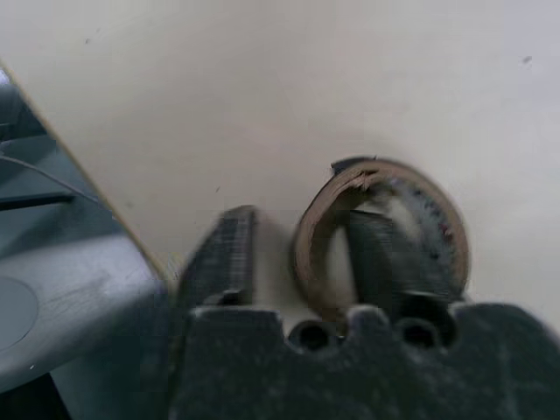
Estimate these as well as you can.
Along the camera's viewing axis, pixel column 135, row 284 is 30.4cm out.
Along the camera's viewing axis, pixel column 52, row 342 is 25.7cm out.
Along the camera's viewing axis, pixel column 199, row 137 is 11.4cm out.
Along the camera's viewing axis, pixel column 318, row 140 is 10.9cm out.
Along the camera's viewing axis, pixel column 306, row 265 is 10.2cm out.
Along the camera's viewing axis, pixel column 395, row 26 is 11.8cm out.
